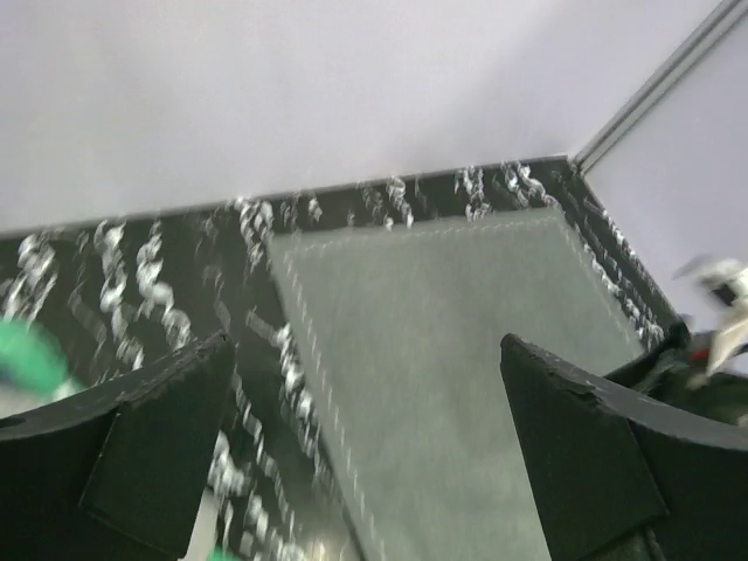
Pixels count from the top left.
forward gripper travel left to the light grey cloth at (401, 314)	26.2 cm
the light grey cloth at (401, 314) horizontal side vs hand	right
